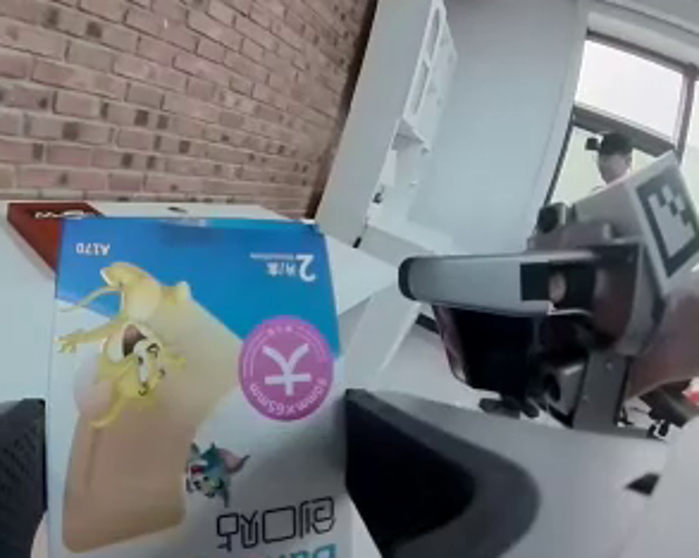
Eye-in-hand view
<question>I'm trying to tell which is farther from the camera, the packet @ x=194, y=444 or the spot at x=254, y=56. Answer in a sentence.</question>
<answer>Seen from the camera, of the packet @ x=194, y=444 and the spot at x=254, y=56 the further one is the spot at x=254, y=56.</answer>
<question>In this image, which is closer: the spot at x=8, y=194 or the spot at x=492, y=203? Answer in a sentence.</question>
<answer>Between the spot at x=8, y=194 and the spot at x=492, y=203, the one closer to the camera is the spot at x=8, y=194.</answer>
<question>Find which of the spot at x=213, y=158 and the spot at x=297, y=132 lies farther from the camera. Answer in a sentence.</question>
<answer>Seen from the camera, of the spot at x=213, y=158 and the spot at x=297, y=132 the further one is the spot at x=297, y=132.</answer>
<question>What's the camera's distance to the spot at x=385, y=44 (feet)? No need to be exact. Answer in a sentence.</question>
<answer>Seen from the camera, the spot at x=385, y=44 lies at a depth of 5 ft.</answer>
<question>distance camera the spot at x=297, y=129
(in feet) No need to be exact. Answer in a sentence.</question>
<answer>The spot at x=297, y=129 is at a depth of 5 ft.</answer>
<question>I want to know how far the spot at x=297, y=132 is from the packet @ x=194, y=444. (in feet) No need to be exact. Answer in a sentence.</question>
<answer>The spot at x=297, y=132 and the packet @ x=194, y=444 sit about 5 ft from each other.</answer>
